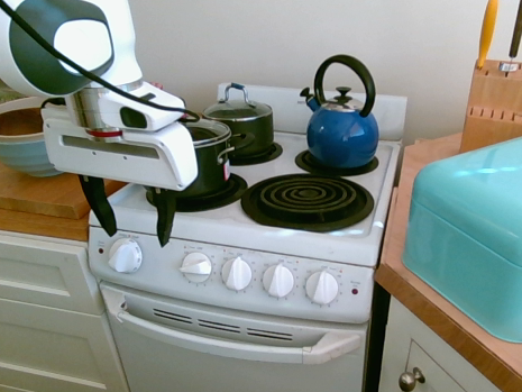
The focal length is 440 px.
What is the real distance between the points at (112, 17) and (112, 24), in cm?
0.7
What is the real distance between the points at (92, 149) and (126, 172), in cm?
5.0
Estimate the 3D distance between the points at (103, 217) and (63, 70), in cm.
26.0
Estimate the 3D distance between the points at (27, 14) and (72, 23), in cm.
3.5
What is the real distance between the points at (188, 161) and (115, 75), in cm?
11.9
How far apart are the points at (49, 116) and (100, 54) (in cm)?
16.9
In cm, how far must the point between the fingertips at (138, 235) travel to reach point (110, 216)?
4.7
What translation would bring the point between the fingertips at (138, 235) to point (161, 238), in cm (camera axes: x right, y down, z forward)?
4.0, 0.4, -2.4
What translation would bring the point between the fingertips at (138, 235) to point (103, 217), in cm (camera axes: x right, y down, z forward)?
-4.3, -2.5, -1.3
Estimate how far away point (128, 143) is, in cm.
52.8
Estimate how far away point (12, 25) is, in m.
0.36
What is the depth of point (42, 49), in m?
0.37
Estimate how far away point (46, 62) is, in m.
0.38
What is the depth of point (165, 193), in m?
0.56
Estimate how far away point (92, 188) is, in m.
0.59
